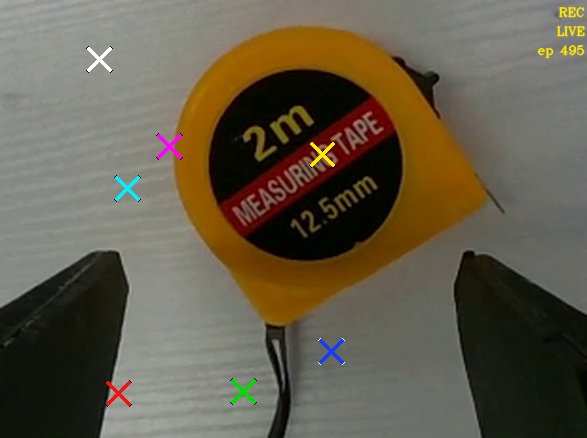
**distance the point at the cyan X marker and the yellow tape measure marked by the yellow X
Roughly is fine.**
About 5 centimetres.

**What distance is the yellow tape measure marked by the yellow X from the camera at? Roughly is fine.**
About 15 centimetres.

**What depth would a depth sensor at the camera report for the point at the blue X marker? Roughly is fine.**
About 18 centimetres.

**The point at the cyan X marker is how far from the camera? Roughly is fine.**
About 18 centimetres.

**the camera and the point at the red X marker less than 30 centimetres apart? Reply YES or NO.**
YES.

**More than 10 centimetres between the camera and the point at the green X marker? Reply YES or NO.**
YES.

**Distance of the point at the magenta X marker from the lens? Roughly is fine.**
About 18 centimetres.

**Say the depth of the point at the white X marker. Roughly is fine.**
About 17 centimetres.

